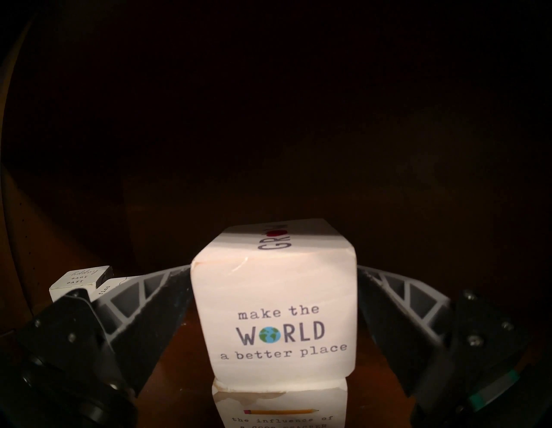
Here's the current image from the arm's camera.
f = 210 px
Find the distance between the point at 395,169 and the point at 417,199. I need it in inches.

Just about 1.7 inches.

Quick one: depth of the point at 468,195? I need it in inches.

Close to 8.1 inches.

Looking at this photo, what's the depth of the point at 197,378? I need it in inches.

7.1 inches, roughly.

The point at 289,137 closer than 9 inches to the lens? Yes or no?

No

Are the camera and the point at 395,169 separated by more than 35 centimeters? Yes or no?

No

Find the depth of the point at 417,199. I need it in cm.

Depth: 23.2 centimeters.

